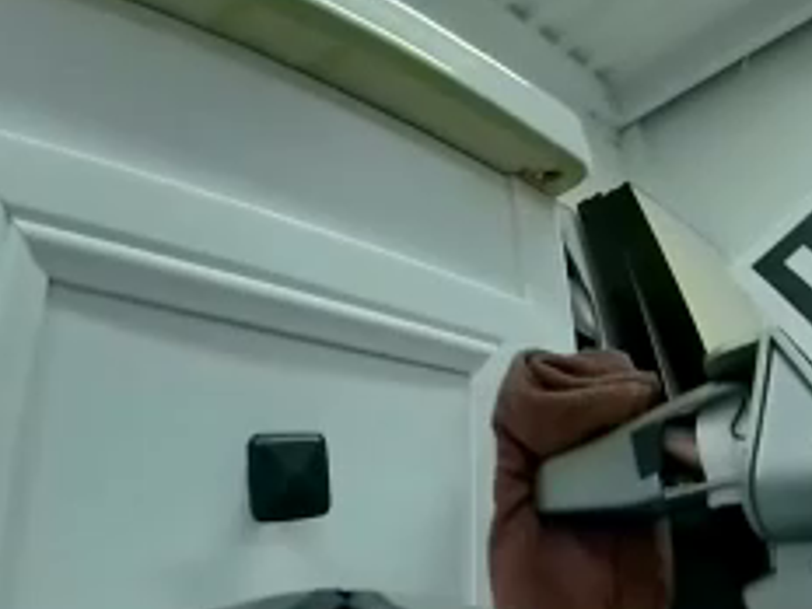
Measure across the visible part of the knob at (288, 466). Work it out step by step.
Actual size ~ 3.2 cm
Edges: (288, 432), (288, 523)
Apparent size = 523 - 432 = 91 px
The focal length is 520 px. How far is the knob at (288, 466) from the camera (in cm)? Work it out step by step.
Distance = focal length * actual size / apparent size = 520 * 3.2 / 91 = 18.3 cm
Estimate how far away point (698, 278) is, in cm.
178.5
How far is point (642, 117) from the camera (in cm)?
260.5
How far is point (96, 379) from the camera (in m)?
0.169
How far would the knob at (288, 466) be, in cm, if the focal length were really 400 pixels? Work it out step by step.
Distance = focal length * actual size / apparent size = 400 * 3.2 / 91 = 14.1 cm
